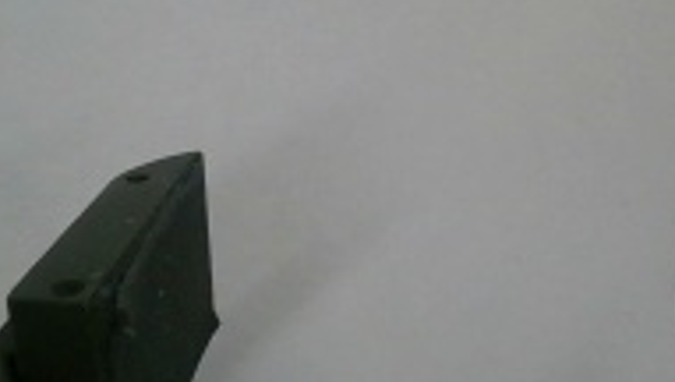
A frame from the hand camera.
What's the depth to pixel (47, 12) (millimeters)? Just the number. -> 162
Pixel (157, 136) — depth (millimeters)? Just the number. -> 160
Relative to the camera, is pixel (224, 337) farther off than pixel (192, 51)? -> No.
Compute the depth of pixel (107, 65) in camera coordinates. Give it in millimeters. Just the number. -> 162
Pixel (401, 274) is how far from pixel (157, 136) (millimeters)? Just the number. -> 59
